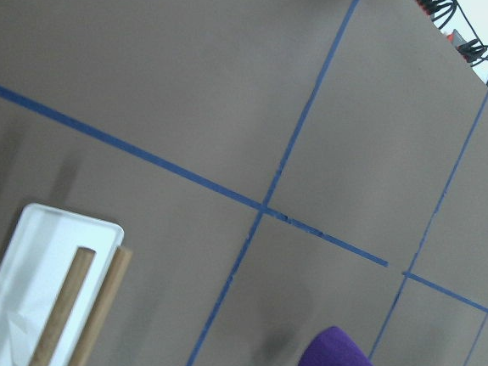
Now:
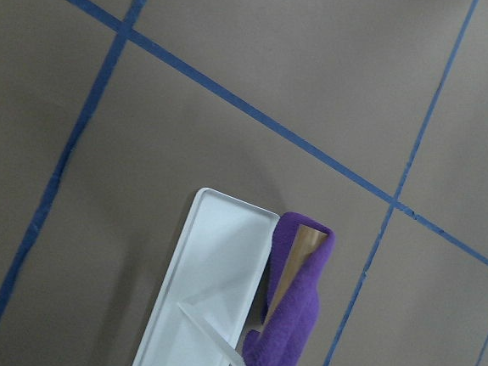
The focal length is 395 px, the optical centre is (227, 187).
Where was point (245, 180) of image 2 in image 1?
[82, 193]
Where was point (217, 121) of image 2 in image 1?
[42, 137]
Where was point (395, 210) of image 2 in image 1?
[265, 215]
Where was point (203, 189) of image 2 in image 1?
[31, 205]
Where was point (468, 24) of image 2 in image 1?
[343, 30]
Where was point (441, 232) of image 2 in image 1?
[322, 235]
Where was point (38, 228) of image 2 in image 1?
out of view
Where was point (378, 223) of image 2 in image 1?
[245, 229]
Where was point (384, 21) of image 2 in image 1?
[239, 31]
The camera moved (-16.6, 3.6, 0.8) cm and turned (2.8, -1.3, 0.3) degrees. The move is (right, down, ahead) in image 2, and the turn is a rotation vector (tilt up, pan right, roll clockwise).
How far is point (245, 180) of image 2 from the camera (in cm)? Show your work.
Same point in image 1: (82, 193)
Lens distortion: small
With the camera's turn undone = (82, 193) rotated by (-2.8, 1.3, -0.3) degrees = (92, 213)
Shift in x = 92 − 245 = -153 px
Pixels from centre = 92 − 227 = -135 px
Depth = (focal length × move right − pixels from centre × move ahead) ÷ shift = (395 × (-16.6) − (-135) × 0.8) ÷ (-153) = (-6557 − (-108)) ÷ (-153) = -6449 ÷ (-153) = 42.2 cm
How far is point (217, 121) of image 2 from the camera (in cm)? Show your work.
Same point in image 1: (42, 137)
Lens distortion: small
With the camera's turn undone = (42, 137) rotated by (-2.8, 1.3, -0.3) degrees = (53, 158)
Shift in x = 53 − 217 = -164 px
Pixels from centre = 53 − 227 = -174 px
Depth = (focal length × move right − pixels from centre × move ahead) ÷ shift = (395 × (-16.6) − (-174) × 0.8) ÷ (-164) = (-6557 − (-139.2)) ÷ (-164) = -6417.8 ÷ (-164) = 39.1 cm
